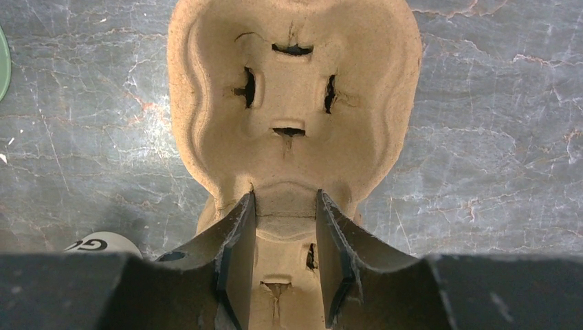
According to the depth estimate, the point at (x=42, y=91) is 22.0 cm from the camera.
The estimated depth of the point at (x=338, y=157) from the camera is 15.7 cm.
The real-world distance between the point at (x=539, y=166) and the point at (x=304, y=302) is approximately 21.8 cm.
